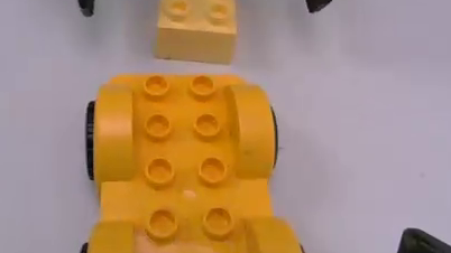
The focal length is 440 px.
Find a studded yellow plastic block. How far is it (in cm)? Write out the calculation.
Position in the image: (198, 15)
Edge pixels: (159, 14), (235, 21)
Size in the image = sqrt((235 - 159)^2 + (21 - 14)^2) = 76 px
True size: about 3.1 cm
Distance = focal length * true size / size in the image = 440 * 3.1 / 76 = 17.9 cm
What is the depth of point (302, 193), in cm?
15.9
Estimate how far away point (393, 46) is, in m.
0.208
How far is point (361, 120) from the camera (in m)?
0.181
